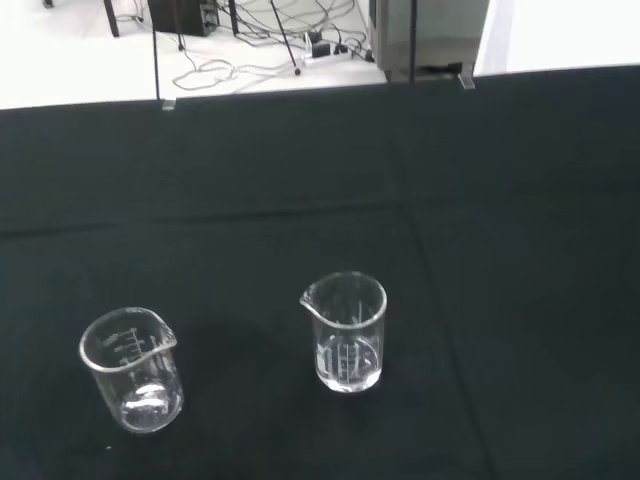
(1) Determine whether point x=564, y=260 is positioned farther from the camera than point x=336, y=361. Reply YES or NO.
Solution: YES
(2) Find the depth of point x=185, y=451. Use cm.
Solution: 53.0 centimetres
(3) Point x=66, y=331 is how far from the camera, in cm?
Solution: 64.1 centimetres
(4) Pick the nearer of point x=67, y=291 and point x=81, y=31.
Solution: point x=67, y=291
